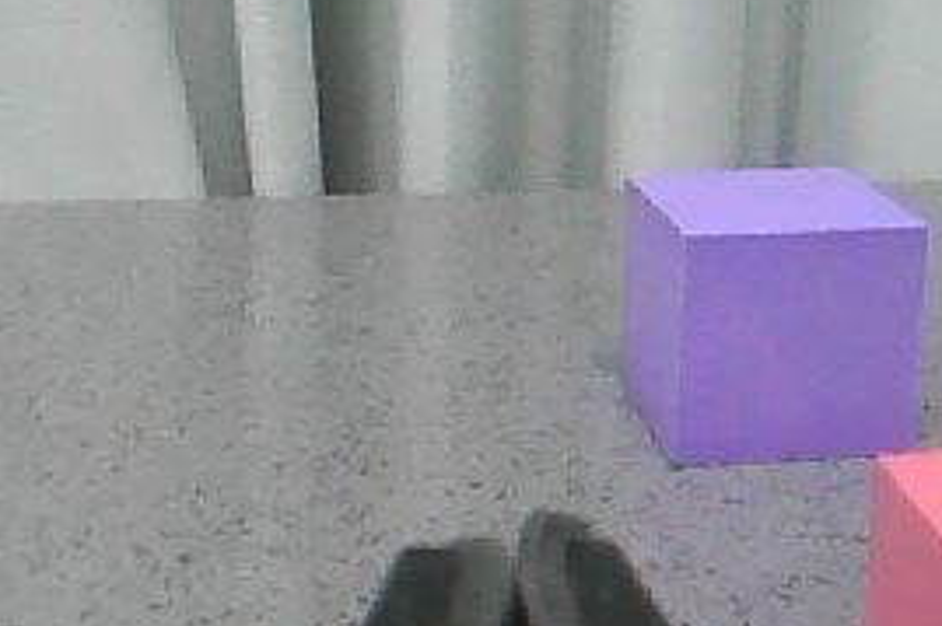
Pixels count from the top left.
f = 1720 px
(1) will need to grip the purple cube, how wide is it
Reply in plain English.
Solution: Side to side, the width of the purple cube is about 3.0 inches.
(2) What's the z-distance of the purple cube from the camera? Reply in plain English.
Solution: From the viewpoint of this photo, the purple cube is 16.2 inches away.
